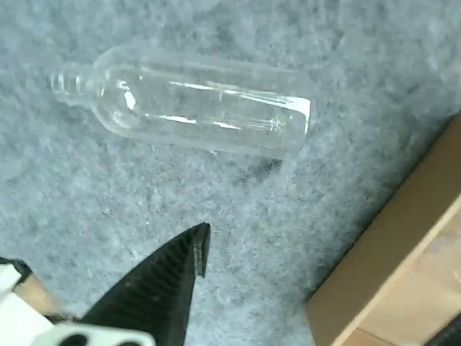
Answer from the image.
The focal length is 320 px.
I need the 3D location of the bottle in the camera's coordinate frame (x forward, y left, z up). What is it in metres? [0.174, 0.020, 0.035]
